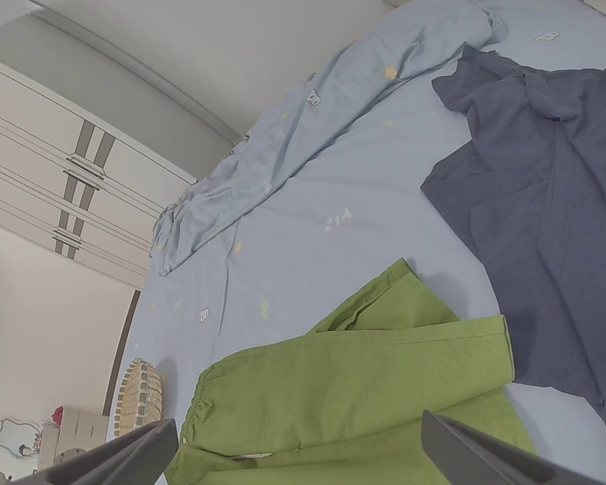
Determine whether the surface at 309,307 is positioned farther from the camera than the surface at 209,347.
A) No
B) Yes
A)
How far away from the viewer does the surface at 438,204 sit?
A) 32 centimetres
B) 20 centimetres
A)
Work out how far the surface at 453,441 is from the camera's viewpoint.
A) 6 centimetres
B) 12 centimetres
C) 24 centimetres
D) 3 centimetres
A)
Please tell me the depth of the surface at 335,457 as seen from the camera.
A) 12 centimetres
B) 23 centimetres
B)
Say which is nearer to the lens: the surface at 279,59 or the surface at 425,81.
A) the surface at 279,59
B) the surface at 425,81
B)
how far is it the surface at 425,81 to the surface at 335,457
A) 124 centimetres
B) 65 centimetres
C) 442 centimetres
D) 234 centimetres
B)
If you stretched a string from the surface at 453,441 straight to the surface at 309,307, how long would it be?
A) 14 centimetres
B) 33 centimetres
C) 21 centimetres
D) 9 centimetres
B)
